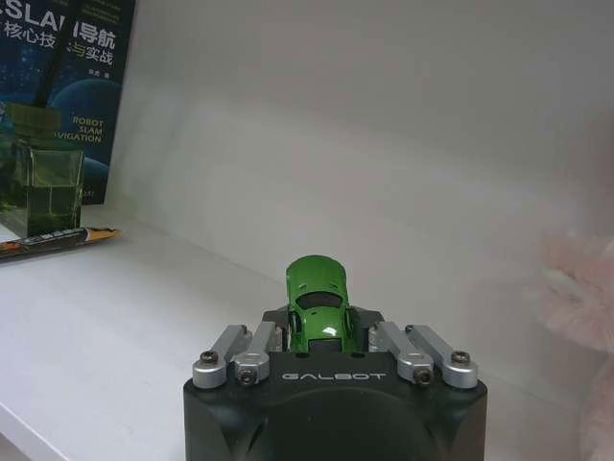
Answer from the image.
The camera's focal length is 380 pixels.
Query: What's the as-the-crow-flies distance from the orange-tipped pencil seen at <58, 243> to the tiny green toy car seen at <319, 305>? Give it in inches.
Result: 11.8
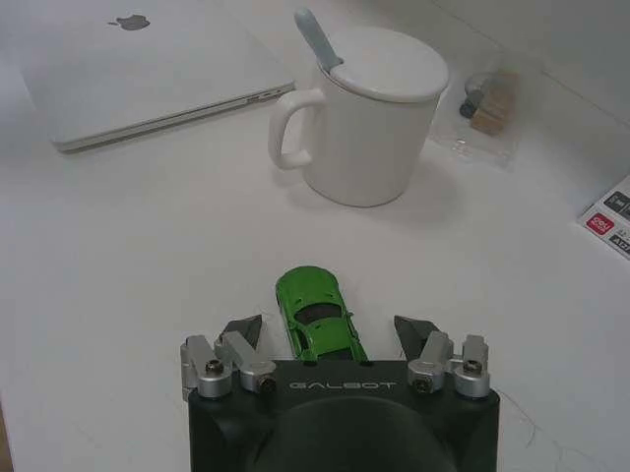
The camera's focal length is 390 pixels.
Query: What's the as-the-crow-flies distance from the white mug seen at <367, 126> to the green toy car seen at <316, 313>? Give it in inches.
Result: 4.6
